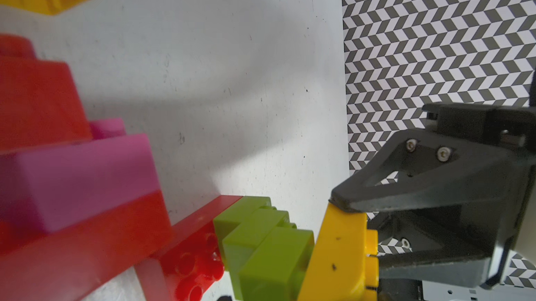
Vertical direction from the gripper's centerline to the pink brick at pixel (48, 187) in wrist view - up
the pink brick at pixel (48, 187) left/right of gripper - left
the pink brick at pixel (48, 187) depth - 5.6 cm
